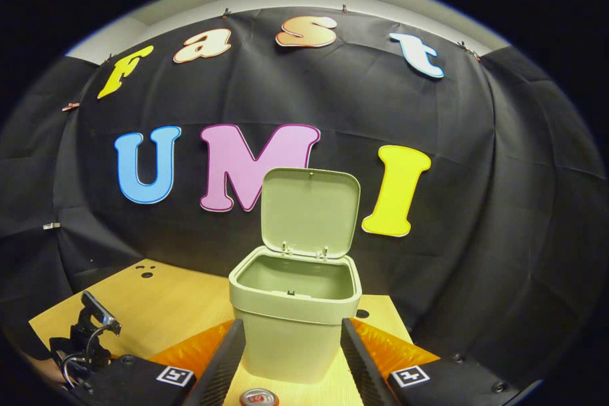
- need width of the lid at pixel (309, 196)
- 7.6 inches
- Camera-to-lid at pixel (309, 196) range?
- 16.2 inches
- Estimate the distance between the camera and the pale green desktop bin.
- 19.2 inches
